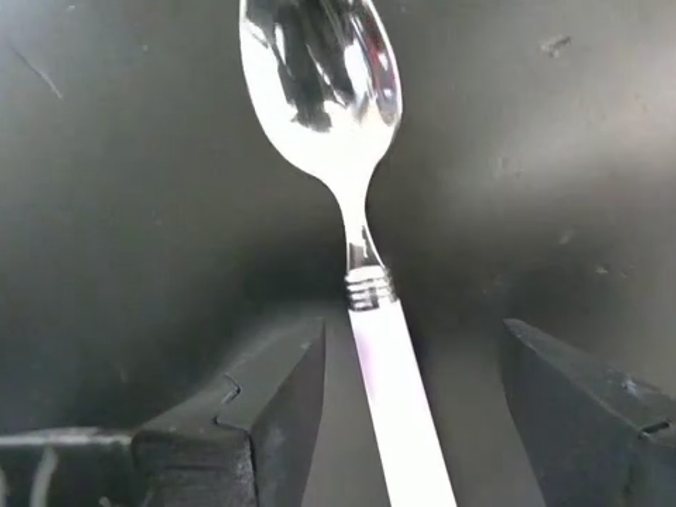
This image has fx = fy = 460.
Operator: Of the point at (535, 342) and the point at (127, 410), which is a longer way from the camera? Answer in JSON.
Robot: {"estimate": "point at (127, 410)"}
Operator: Is the lilac-handled spoon seen at (345, 211) at less than 0.061 meters from the camera? Answer in JSON.
Robot: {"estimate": false}
Operator: Is the point at (279, 27) nearer to the camera than the point at (72, 88), or the other way round? Answer in JSON.
Robot: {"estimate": "point at (279, 27)"}
Operator: Compute the depth of the point at (523, 288) in camera coordinates. I need it in meters. Answer in JSON.
Robot: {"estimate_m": 0.115}
Operator: How far back from the lens is the point at (518, 51)? I need it in meters. Answer in JSON.
Robot: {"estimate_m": 0.107}
Operator: For this image, determine the depth of the point at (455, 97). I need it in meters. Answer in JSON.
Robot: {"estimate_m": 0.110}
